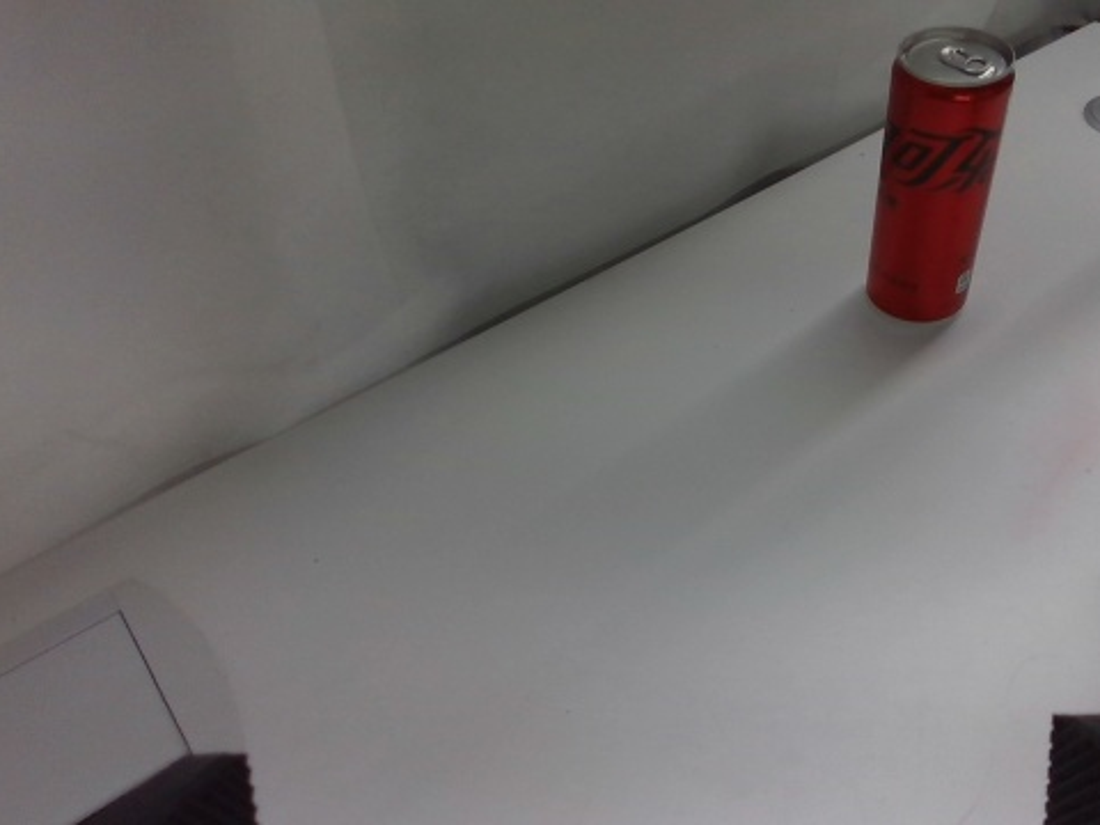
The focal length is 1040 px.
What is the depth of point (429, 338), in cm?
54.0
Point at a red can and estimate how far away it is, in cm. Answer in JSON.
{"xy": [956, 60], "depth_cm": 45.6}
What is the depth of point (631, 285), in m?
0.554
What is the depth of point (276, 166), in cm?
42.0
